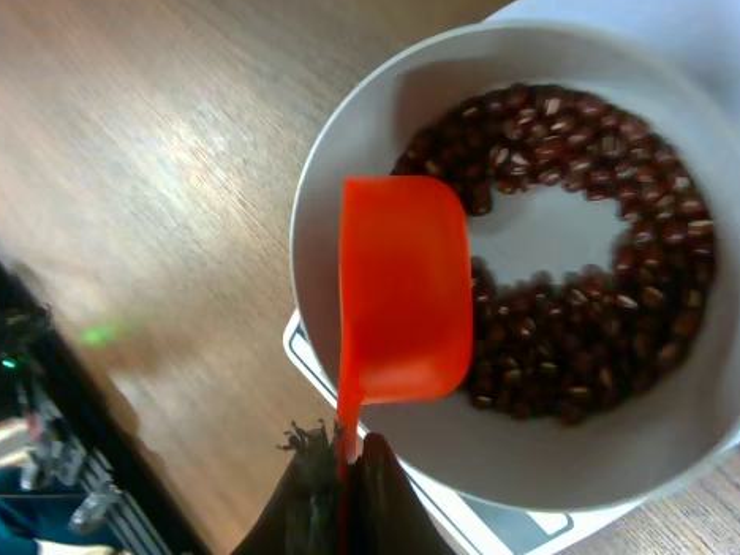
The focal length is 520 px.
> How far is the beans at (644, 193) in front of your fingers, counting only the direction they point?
The beans at (644, 193) is 61 millimetres ahead.
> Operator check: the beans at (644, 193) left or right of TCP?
The answer is right.
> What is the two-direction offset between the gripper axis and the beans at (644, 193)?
It's 77 millimetres right and 33 millimetres up in the gripper's frame.
